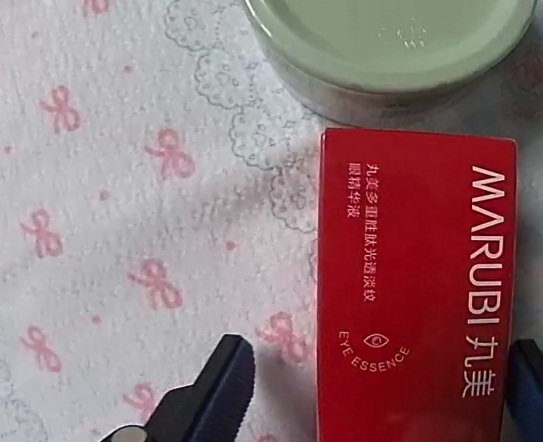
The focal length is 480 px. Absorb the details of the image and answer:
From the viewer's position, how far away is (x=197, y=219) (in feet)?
0.415

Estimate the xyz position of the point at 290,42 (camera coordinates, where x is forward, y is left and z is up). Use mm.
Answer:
(87, -3, 34)

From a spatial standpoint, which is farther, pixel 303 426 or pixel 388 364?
pixel 303 426

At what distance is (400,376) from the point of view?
8.7cm

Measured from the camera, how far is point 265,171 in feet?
0.410

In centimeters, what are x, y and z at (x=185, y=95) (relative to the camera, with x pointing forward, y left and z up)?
(12.7, 2.4, 3.4)

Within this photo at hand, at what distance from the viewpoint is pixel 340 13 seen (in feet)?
0.283

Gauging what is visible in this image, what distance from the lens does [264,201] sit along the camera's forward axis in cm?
12.5

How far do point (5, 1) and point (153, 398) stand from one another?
13.4cm

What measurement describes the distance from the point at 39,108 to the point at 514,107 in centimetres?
13.7

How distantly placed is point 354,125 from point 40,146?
0.091 m

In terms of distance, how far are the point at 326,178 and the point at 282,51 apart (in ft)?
0.084

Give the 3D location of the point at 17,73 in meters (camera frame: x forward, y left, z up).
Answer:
(0.131, 0.082, 0.044)

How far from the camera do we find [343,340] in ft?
0.290

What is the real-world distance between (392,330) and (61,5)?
0.132 metres

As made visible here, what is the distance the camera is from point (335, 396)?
8.9cm

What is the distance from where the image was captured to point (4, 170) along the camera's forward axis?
13.1cm

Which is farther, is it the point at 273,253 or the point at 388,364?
the point at 273,253

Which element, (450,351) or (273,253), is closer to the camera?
(450,351)

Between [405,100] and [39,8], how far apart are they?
11.8 cm

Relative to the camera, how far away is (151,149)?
0.127 metres
